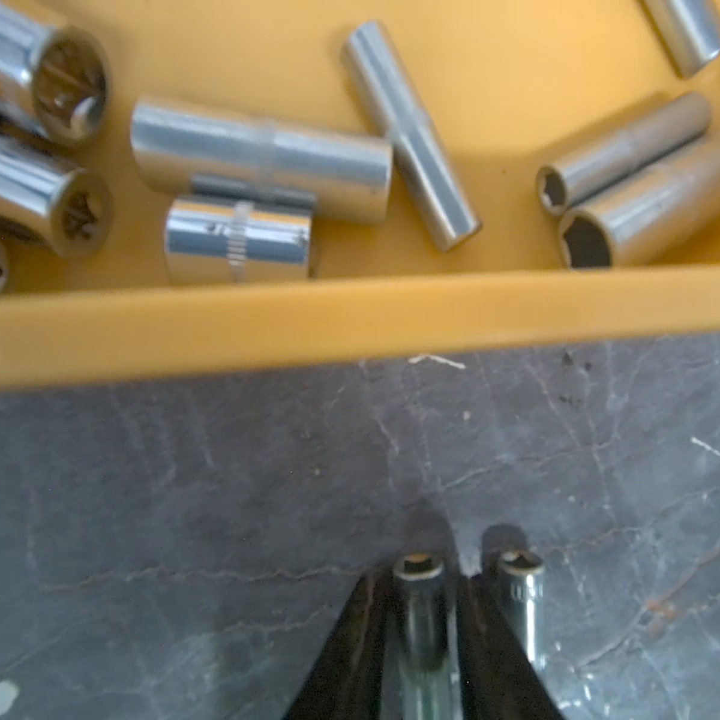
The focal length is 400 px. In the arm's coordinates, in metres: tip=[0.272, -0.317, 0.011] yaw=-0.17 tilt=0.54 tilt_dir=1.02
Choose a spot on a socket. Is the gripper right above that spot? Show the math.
Socket: at (421, 613)
Going straight down, the gripper lands at: (419, 591)
Gap right in the image ≈ 0.000 m
Gap up in the image ≈ -0.003 m
Image right, in the arm's axes = (cos(yaw), sin(yaw)) = (cos(-0.17), sin(-0.17)) = (0.986, -0.169)
Image up, in the arm's axes = (-sin(yaw), cos(yaw)) = (0.169, 0.986)
Move = gap right × image right + gap up × image up = 0.000 × (0.986, -0.169) + (-0.003) × (0.169, 0.986) = (-0.001, -0.003) m
Goal = tip + move = (0.272, -0.317) + (-0.001, -0.003) = (0.271, -0.320) m
Distance to move = √((-0.001)² + (-0.003)²) = 0.003 m
Lined up (within 0.02 m)? 0.003 < 0.02, so yes
